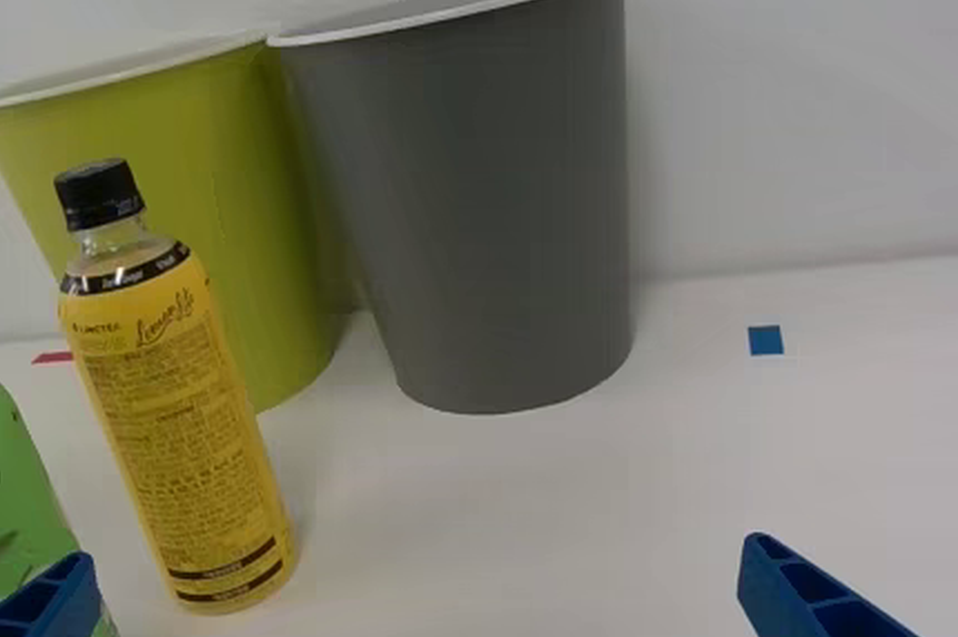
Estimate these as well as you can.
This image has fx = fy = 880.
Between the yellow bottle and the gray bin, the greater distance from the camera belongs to the gray bin.
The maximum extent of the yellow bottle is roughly twenty-one centimetres.
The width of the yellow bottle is six centimetres.
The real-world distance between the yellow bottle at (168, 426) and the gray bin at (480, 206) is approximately nineteen centimetres.
